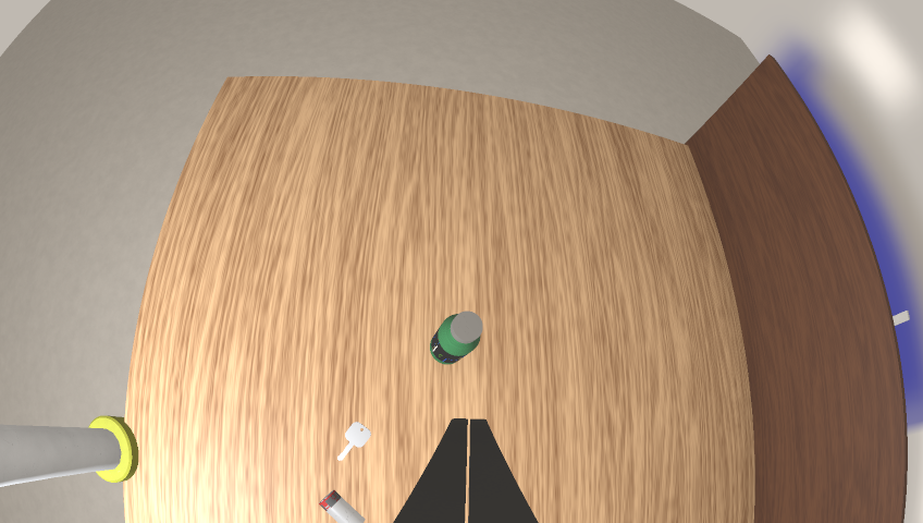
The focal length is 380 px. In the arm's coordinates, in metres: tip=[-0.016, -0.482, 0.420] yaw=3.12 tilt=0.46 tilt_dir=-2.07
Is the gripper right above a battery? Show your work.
Battery: at (340, 509)
Where the gripper would land: (404, 417)
Error right in the picture: about -0.071 m
Error up in the picture: about -0.115 m
Picture right, in the arm's axes = (cos(yaw), sin(yaw)) = (cos(3.12), sin(3.12)) = (-1.000, 0.022)
Picture up, in the arm's axes = (-sin(yaw), cos(yaw)) = (-0.022, -1.000)
Move = error right * picture right + error up * picture up = -0.071 * (-1.000, 0.022) + (-0.115) * (-0.022, -1.000) = (0.074, 0.113) m
Goal = tip + move = (-0.016, -0.482) + (0.074, 0.113) = (0.058, -0.369) m
Distance to move = sqrt(0.074^2 + 0.113^2) = 0.135 m
Lined up (within 0.02 m)? 0.135 >= 0.02, so no
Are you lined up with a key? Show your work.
Key: at (355, 438)
Where the gripper would land: (404, 417)
Error right in the picture: about -0.057 m
Error up in the picture: about -0.030 m
Picture right, in the arm's axes = (cos(yaw), sin(yaw)) = (cos(3.12), sin(3.12)) = (-1.000, 0.022)
Picture up, in the arm's axes = (-sin(yaw), cos(yaw)) = (-0.022, -1.000)
Move = error right * picture right + error up * picture up = -0.057 * (-1.000, 0.022) + (-0.030) * (-0.022, -1.000) = (0.058, 0.029) m
Goal = tip + move = (-0.016, -0.482) + (0.058, 0.029) = (0.042, -0.453) m
Distance to move = sqrt(0.058^2 + 0.029^2) = 0.065 m
Lined up (within 0.02 m)? 0.065 >= 0.02, so no
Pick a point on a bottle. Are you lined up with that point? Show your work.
Bottle: at (456, 337)
Where the gripper would land: (404, 417)
Error right in the picture: about 0.038 m
Error up in the picture: about 0.080 m
Picture right, in the arm's axes = (cos(yaw), sin(yaw)) = (cos(3.12), sin(3.12)) = (-1.000, 0.022)
Picture up, in the arm's axes = (-sin(yaw), cos(yaw)) = (-0.022, -1.000)
Move = error right * picture right + error up * picture up = 0.038 * (-1.000, 0.022) + 0.080 * (-0.022, -1.000) = (-0.040, -0.079) m
Goal = tip + move = (-0.016, -0.482) + (-0.040, -0.079) = (-0.056, -0.561) m
Distance to move = sqrt((-0.040)^2 + (-0.079)^2) = 0.089 m
Lined up (within 0.02 m)? 0.089 >= 0.02, so no
